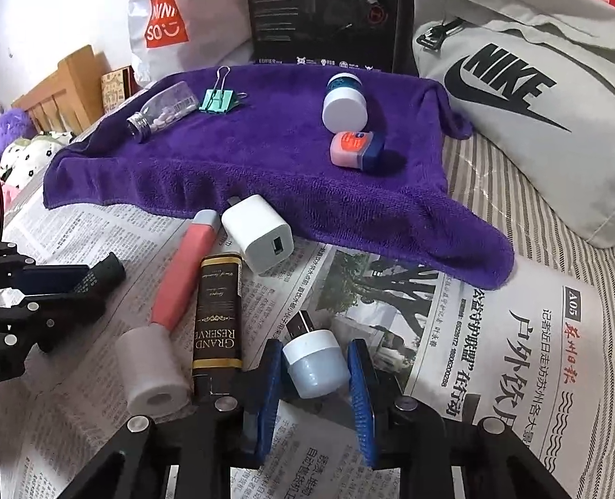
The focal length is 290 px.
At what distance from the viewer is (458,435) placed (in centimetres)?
6.2

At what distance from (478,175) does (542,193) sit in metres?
0.06

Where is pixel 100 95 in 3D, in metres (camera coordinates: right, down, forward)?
(-0.643, -0.498, 0.646)

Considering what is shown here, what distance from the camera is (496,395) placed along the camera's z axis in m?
0.10

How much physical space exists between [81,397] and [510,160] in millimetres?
370

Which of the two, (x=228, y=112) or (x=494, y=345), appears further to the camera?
(x=228, y=112)

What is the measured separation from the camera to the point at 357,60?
320 mm

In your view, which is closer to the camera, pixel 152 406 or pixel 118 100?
pixel 152 406

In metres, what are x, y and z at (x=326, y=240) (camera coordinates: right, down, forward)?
(0.010, -0.005, 0.160)

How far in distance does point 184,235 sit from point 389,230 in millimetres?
123

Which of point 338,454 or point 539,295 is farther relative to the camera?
point 539,295

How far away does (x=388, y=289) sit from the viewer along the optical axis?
0.463 feet

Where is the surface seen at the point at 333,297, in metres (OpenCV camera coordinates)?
(0.013, 0.023, 0.141)

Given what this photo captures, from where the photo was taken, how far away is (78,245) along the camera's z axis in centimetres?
18.0

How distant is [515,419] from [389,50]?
1.258 ft

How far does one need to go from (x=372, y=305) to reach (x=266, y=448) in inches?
3.44

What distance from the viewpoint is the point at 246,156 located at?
0.22 meters

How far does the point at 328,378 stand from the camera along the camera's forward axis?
0.10 meters

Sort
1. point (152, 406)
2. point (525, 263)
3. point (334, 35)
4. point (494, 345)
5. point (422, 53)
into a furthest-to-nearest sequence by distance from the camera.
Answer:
point (334, 35)
point (422, 53)
point (525, 263)
point (494, 345)
point (152, 406)

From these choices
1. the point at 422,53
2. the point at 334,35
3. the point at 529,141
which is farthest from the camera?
the point at 334,35

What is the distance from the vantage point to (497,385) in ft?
0.34

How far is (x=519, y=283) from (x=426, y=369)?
7.7cm

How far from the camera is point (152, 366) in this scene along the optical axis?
9.5cm
